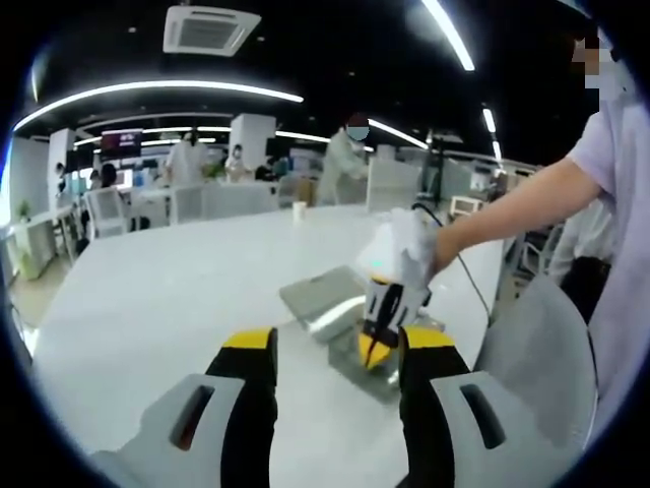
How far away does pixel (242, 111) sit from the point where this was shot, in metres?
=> Its depth is about 4.555 metres.
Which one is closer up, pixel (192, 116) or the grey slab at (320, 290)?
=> the grey slab at (320, 290)
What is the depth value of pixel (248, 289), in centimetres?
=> Its depth is about 45.5 centimetres.
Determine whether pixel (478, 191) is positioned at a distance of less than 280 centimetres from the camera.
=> no
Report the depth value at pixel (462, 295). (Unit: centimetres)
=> Approximately 46.8 centimetres.
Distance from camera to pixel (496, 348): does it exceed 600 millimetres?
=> no
